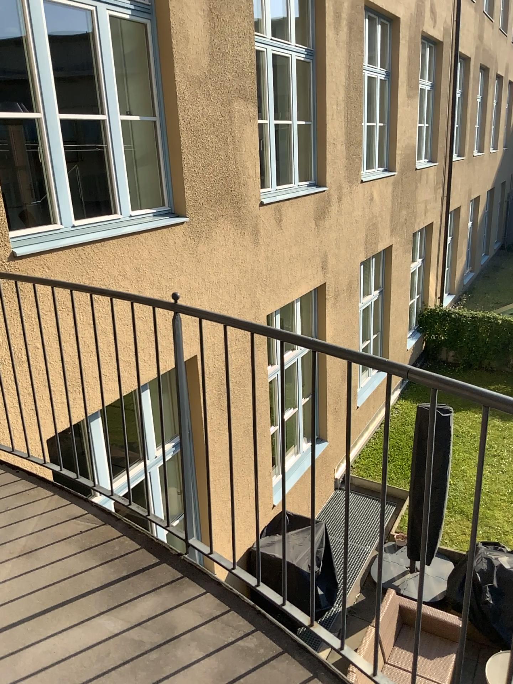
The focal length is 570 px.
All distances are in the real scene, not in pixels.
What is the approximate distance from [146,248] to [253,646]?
3.39 metres

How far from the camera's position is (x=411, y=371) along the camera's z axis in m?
1.31

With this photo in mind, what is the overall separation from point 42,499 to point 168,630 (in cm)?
106

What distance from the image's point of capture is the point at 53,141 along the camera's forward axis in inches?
154

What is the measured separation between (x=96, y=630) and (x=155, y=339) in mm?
1896

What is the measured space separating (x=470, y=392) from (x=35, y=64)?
3.71 meters

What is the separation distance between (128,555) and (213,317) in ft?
3.70

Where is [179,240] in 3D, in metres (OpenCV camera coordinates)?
(-0.65, -0.82, 4.71)

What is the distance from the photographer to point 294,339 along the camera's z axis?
1.61 m

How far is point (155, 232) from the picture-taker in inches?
183

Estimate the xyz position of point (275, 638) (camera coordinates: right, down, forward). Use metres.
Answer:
(0.06, 0.97, 1.85)

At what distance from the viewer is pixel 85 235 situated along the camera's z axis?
13.7 ft

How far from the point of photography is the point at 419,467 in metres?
1.36

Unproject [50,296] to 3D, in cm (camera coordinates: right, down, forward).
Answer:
(-137, -29, 377)

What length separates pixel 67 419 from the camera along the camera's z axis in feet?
13.2

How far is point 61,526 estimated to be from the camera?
8.07ft

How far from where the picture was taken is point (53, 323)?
12.5ft
